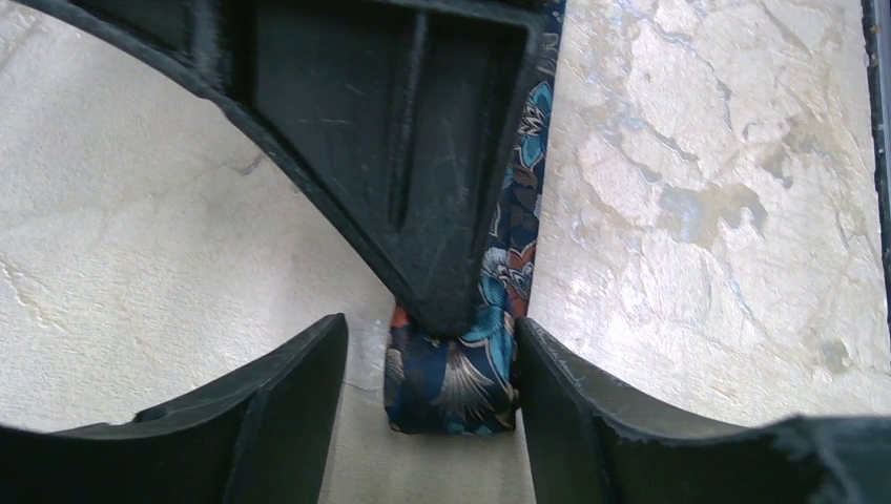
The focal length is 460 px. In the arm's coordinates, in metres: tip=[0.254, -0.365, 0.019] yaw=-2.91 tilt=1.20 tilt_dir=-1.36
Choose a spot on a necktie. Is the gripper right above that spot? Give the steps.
Necktie: at (450, 375)
Spot straight below the gripper: (429, 328)
Error right in the image: about 0.006 m
Error up in the image: about -0.017 m
Image right, in the arm's axes = (cos(yaw), sin(yaw)) = (cos(-2.91), sin(-2.91)) = (-0.973, -0.230)
Image up, in the arm's axes = (-sin(yaw), cos(yaw)) = (0.230, -0.973)
Move = error right * image right + error up * image up = 0.006 * (-0.973, -0.230) + (-0.017) * (0.230, -0.973) = (-0.010, 0.015) m
New position = tip + move = (0.254, -0.365) + (-0.010, 0.015) = (0.244, -0.350) m
Distance to move = sqrt((-0.010)^2 + 0.015^2) = 0.018 m
Lined up (within 0.02 m)? 0.018 < 0.02, so yes
